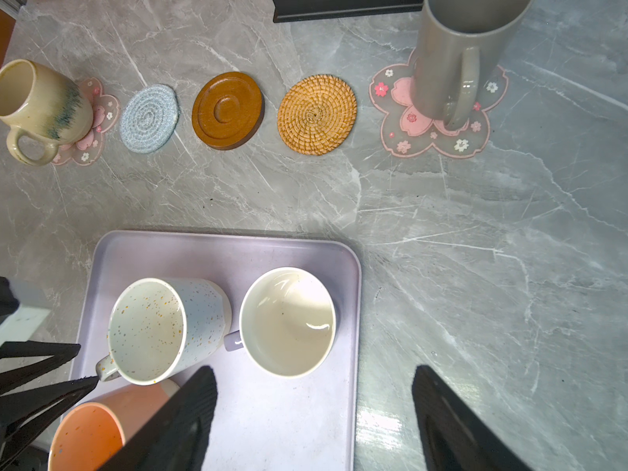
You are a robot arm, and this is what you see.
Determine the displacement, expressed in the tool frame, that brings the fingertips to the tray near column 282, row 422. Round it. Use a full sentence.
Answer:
Move the gripper 0.03 m left, 0.23 m down and 0.11 m forward.
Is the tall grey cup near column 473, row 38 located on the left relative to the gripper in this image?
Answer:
no
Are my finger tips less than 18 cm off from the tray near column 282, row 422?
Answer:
no
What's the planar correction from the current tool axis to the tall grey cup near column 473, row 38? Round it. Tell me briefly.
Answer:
Shift 0.13 m right and 0.12 m up.
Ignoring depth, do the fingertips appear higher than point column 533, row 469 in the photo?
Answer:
Yes.
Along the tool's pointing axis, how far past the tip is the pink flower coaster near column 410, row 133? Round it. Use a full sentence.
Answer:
Along where the gripper points, the separation between its tips and the pink flower coaster near column 410, row 133 is 0.27 m.
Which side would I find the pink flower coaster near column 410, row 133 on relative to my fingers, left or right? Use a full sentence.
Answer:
To bring the tool in line with the pink flower coaster near column 410, row 133, nudge it right.
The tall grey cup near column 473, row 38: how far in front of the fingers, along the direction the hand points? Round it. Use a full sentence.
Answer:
Ignoring sideways offset, the tall grey cup near column 473, row 38 is ahead of the fingertips along the tool axis by 0.18 m.
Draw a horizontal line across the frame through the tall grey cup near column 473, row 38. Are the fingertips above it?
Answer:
No.
